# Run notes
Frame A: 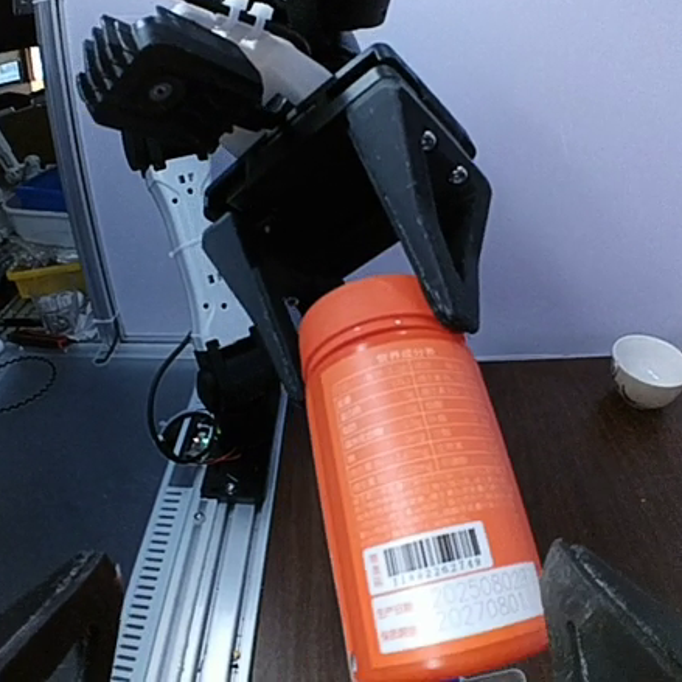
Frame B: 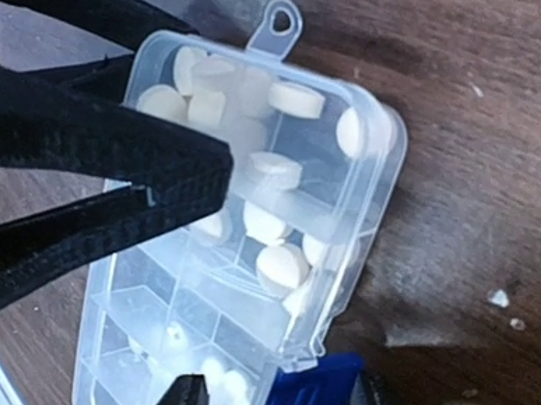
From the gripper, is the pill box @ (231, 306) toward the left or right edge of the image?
Left.
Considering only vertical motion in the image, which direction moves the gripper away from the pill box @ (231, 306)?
Down.
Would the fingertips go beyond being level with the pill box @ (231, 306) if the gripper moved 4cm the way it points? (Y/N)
Y.
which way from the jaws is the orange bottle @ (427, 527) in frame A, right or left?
Right.
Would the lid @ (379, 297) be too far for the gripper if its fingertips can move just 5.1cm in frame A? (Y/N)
Y.
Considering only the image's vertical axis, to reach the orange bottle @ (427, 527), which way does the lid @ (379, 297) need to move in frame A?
Down.
